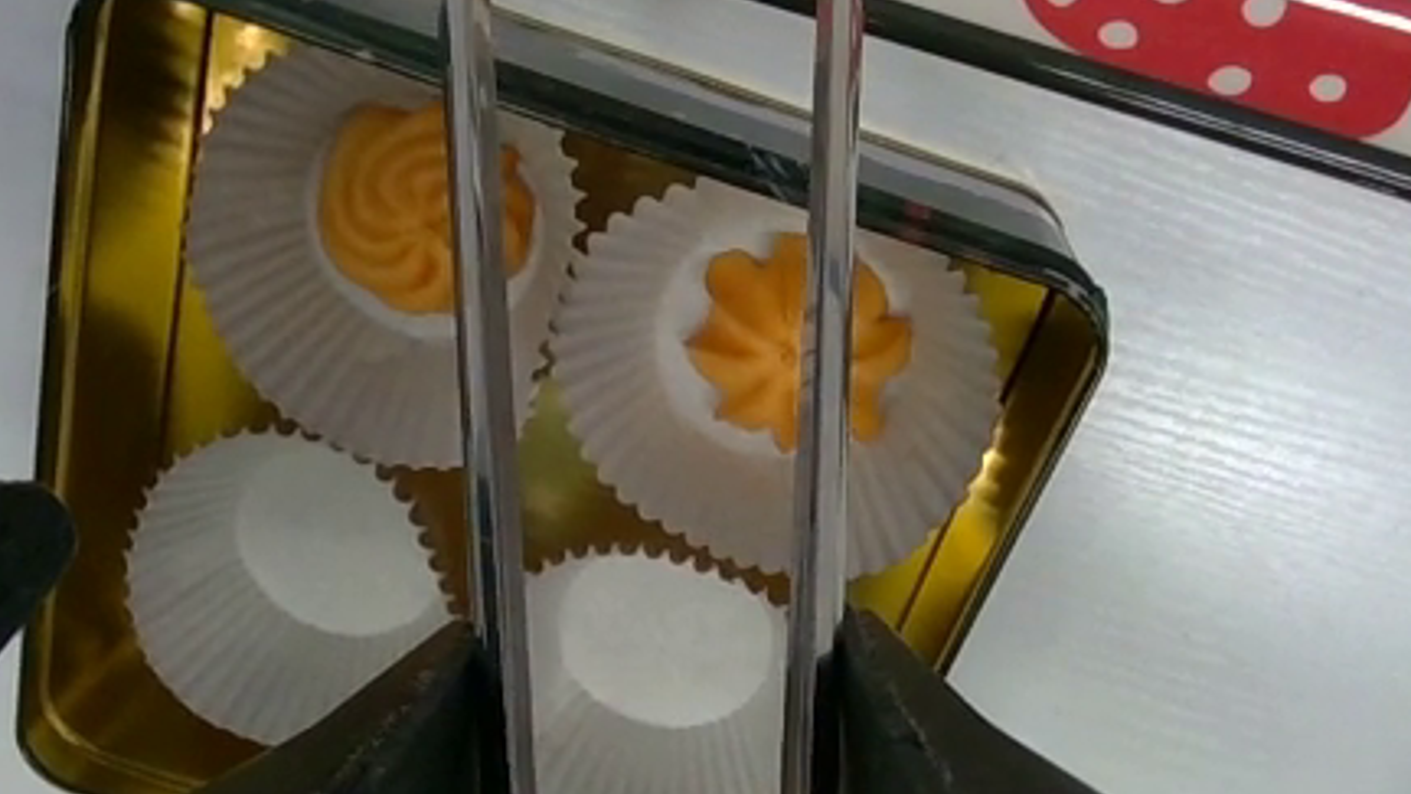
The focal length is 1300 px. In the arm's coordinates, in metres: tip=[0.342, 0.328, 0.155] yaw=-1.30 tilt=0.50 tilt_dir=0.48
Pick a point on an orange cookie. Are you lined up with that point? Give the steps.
Orange cookie: pixel (743, 351)
Where the gripper would land: (746, 366)
Error right in the picture ≈ -0.001 m
Error up in the picture ≈ 0.003 m
Picture right, in the arm's axes = (cos(yaw), sin(yaw)) = (cos(-1.30), sin(-1.30)) = (0.267, -0.964)
Picture up, in the arm's axes = (-sin(yaw), cos(yaw)) = (0.964, 0.267)
Move = error right × picture right + error up × picture up = -0.001 × (0.267, -0.964) + 0.003 × (0.964, 0.267) = (0.003, 0.002) m
New position = tip + move = (0.342, 0.328) + (0.003, 0.002) = (0.345, 0.330) m
Distance to move = √(0.003² + 0.002²) = 0.004 m
Lined up (within 0.02 m)? 0.004 < 0.02, so yes
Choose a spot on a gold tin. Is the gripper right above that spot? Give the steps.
Gold tin: pixel (138, 383)
Where the gripper would land: (746, 366)
Error right in the picture ≈ -0.114 m
Error up in the picture ≈ 0.001 m
Picture right, in the arm's axes = (cos(yaw), sin(yaw)) = (cos(-1.30), sin(-1.30)) = (0.267, -0.964)
Picture up, in the arm's axes = (-sin(yaw), cos(yaw)) = (0.964, 0.267)
Move = error right × picture right + error up × picture up = -0.114 × (0.267, -0.964) + 0.001 × (0.964, 0.267) = (-0.029, 0.110) m
New position = tip + move = (0.342, 0.328) + (-0.029, 0.110) = (0.313, 0.438) m
Distance to move = √((-0.029)² + 0.110²) = 0.114 m
Lined up (within 0.02 m)? 0.114 ≥ 0.02, so no
